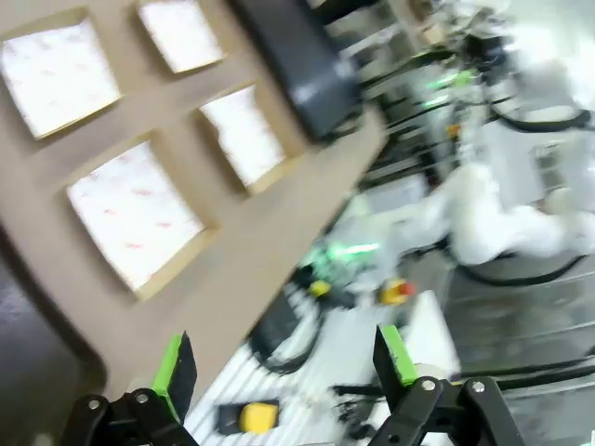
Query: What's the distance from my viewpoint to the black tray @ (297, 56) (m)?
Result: Estimated at 0.623 meters.
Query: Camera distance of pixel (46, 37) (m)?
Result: The camera is 0.280 meters from pixel (46, 37).
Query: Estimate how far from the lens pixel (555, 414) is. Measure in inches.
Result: I'd say 68.5 inches.
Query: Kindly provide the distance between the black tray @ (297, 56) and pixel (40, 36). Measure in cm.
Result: That's roughly 48.5 centimeters.
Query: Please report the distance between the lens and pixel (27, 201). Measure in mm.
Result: Close to 260 millimeters.
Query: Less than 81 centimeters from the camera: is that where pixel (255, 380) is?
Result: yes
